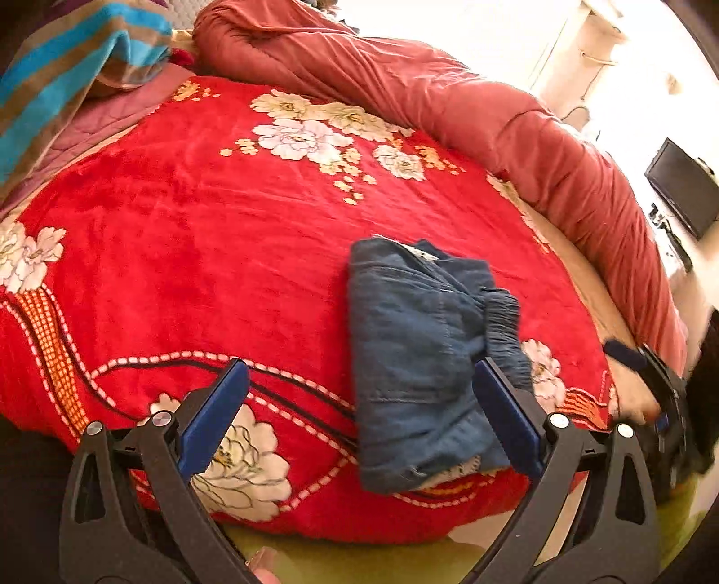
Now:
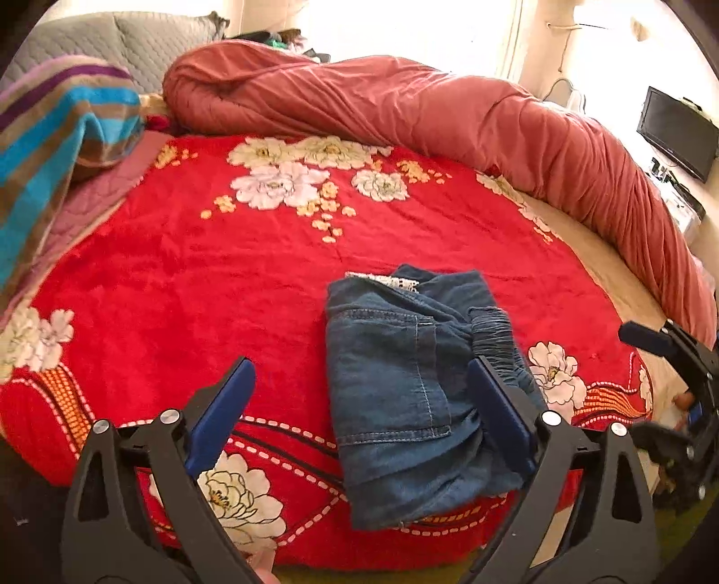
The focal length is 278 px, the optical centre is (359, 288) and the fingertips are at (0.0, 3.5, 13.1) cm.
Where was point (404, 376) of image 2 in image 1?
[431, 336]
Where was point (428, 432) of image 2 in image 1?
[448, 396]
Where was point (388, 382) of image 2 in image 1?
[416, 340]
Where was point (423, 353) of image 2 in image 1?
[448, 313]
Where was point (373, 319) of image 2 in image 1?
[400, 278]
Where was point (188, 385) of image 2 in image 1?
[194, 323]
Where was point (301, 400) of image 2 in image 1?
[317, 353]
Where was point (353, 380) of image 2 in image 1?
[381, 334]
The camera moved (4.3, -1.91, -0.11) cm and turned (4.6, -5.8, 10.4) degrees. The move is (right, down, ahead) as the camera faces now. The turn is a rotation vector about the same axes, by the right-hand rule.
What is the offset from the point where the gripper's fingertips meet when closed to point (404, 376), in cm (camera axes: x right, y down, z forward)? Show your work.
Match in image 1: (431, 336)
Lens distortion: small
Corrected for the turn = (431, 336) rotated by (-4.6, 5.8, -10.4) degrees = (473, 344)
Disparity in x = 473 - 404 = 69 px
Pixels from centre = 473 - 359 = 114 px
Depth = (focal length * move right - pixels from centre * move ahead) / disparity = (278 * 4.3 - 114 * (-0.11)) / 69 = (1195.4 - (-12.54)) / 69 = 1207.94 / 69 = 17.5 cm
Right of the camera: about 3.0 cm
Down from the camera: about 5.8 cm
Offset = (right, down, depth) - fingertips = (3.0, 5.8, 17.5) - (0.0, 3.5, 13.1) = (3.0, 2.3, 4.4) cm
Between the fingers? no
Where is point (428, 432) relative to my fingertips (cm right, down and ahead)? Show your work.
Match in image 1: (448, 396)
Lens distortion: noticeable, but triangulation still works here
Corrected for the turn = (448, 396) rotated by (-4.6, 5.8, -10.4) degrees = (506, 406)
Disparity in x = 506 - 428 = 78 px
Pixels from centre = 506 - 359 = 147 px
Depth = (focal length * move right - pixels from centre * move ahead) / disparity = (278 * 4.3 - 147 * (-0.11)) / 78 = (1195.4 - (-16.17)) / 78 = 1211.57 / 78 = 15.5 cm
Right of the camera: about 4.4 cm
Down from the camera: about 9.1 cm
Offset = (right, down, depth) - fingertips = (4.4, 9.1, 15.5) - (0.0, 3.5, 13.1) = (4.4, 5.6, 2.4) cm
Between the fingers? no
